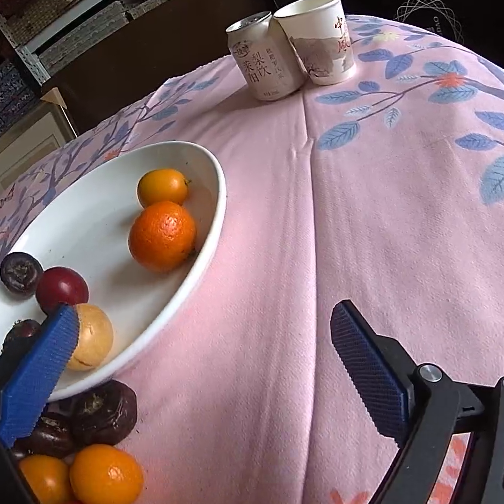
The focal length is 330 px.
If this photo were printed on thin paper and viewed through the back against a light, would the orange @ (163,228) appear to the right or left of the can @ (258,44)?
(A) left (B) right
B
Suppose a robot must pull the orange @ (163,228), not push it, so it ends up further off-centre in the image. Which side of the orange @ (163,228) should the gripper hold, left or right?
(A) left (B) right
A
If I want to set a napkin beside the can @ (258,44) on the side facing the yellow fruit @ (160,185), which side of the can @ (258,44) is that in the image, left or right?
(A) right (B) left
B
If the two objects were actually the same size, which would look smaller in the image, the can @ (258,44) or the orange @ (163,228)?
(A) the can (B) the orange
A
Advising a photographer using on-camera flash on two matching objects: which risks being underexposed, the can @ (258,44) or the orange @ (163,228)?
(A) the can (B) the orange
A
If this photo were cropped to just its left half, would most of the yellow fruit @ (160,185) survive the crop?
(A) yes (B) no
A
